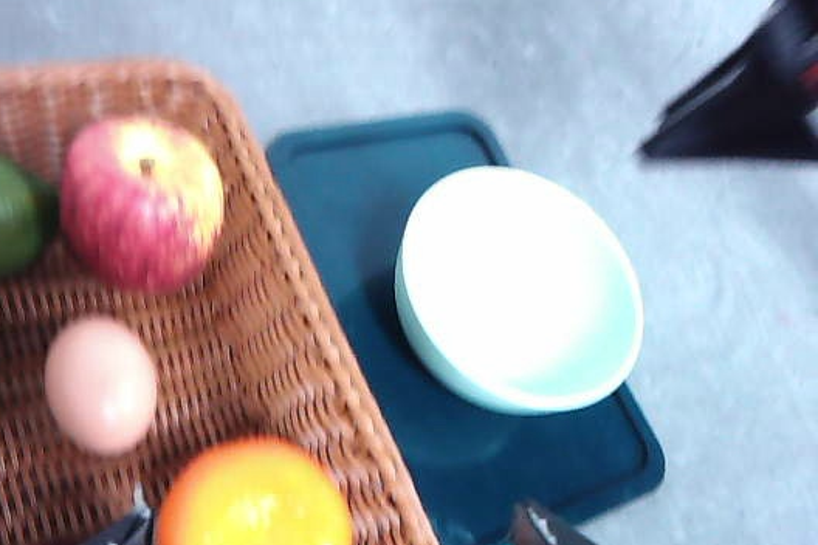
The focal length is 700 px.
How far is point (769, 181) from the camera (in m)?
0.566
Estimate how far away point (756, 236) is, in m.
0.536
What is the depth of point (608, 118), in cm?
53.1
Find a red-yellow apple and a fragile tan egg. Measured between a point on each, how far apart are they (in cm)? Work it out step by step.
Red-yellow apple: at (141, 186), depth: about 28.8 cm
Fragile tan egg: at (99, 377), depth: about 28.4 cm
Offset across the image: about 7.9 cm
Depth offset = 28.8 - 28.4 = 0.4 cm
Straight-line distance = sqrt(offset across the image^2 + depth offset^2) = sqrt(7.9^2 + 0.4^2) = 7.9 cm
